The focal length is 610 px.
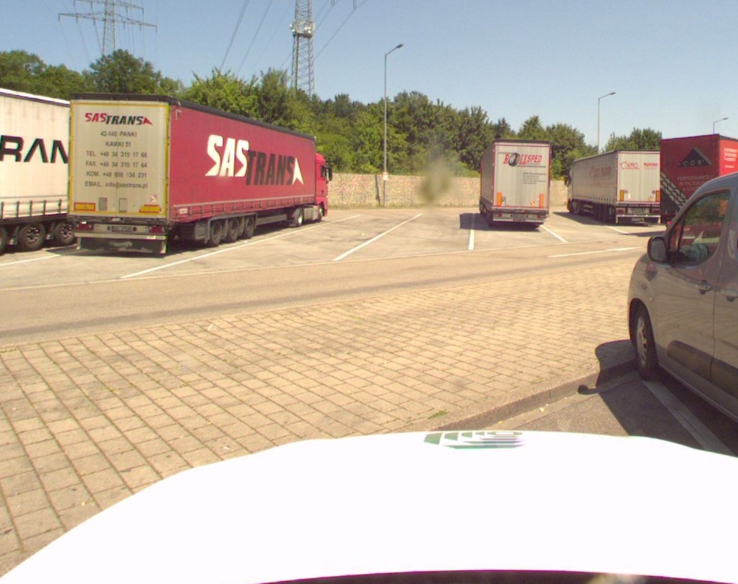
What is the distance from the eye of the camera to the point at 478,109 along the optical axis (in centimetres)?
5924

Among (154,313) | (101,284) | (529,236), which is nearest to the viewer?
(154,313)

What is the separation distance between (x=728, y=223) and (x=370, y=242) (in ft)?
57.7

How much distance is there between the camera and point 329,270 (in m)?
13.6

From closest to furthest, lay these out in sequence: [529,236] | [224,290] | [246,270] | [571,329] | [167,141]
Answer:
[571,329]
[224,290]
[246,270]
[167,141]
[529,236]

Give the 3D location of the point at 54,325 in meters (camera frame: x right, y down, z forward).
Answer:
(-3.68, 0.33, 8.13)

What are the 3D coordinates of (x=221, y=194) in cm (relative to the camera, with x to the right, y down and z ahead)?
(-428, -294, 1892)

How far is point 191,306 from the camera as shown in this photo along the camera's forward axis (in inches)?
368

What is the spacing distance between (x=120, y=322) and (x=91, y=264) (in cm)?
794

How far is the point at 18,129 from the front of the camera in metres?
16.5

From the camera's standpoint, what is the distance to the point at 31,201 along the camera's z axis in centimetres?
1729

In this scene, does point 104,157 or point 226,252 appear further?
point 226,252

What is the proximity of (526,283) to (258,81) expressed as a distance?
1578 inches

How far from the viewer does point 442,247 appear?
19182 millimetres

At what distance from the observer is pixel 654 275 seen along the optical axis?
467 cm

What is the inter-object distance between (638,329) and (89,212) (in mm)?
14629

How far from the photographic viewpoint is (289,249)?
18.7m

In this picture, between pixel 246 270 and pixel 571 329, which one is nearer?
pixel 571 329

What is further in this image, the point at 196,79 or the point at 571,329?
the point at 196,79

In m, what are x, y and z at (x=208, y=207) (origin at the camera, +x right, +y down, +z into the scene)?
(-4.44, -2.45, 18.11)

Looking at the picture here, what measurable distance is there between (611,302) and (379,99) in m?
51.3

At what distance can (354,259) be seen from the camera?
54.0ft

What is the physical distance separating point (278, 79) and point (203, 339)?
43110mm
